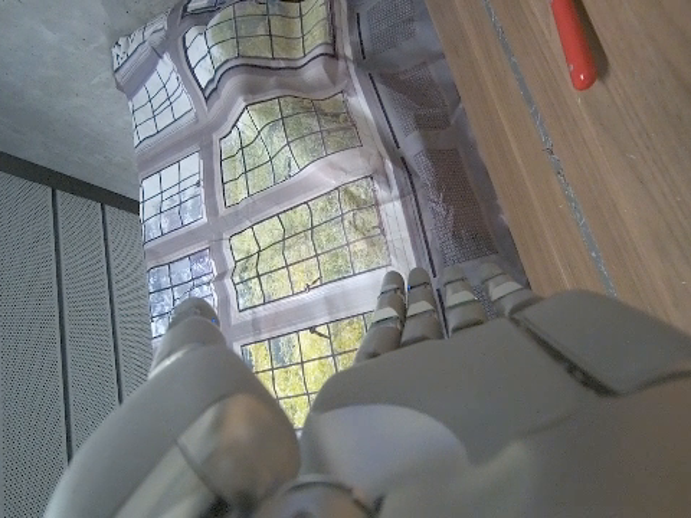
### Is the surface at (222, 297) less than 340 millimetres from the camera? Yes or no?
no

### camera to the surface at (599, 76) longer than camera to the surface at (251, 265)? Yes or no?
no

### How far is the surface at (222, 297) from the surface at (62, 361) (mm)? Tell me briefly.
roughly 982 millimetres

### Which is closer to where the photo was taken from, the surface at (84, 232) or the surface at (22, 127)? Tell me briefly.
It looks like the surface at (22, 127) is nearer.

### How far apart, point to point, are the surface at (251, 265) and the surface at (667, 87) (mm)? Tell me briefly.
It comes to 647 millimetres.

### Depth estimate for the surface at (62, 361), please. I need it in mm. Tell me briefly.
Close to 1241 millimetres.

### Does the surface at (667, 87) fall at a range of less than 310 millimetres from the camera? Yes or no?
yes

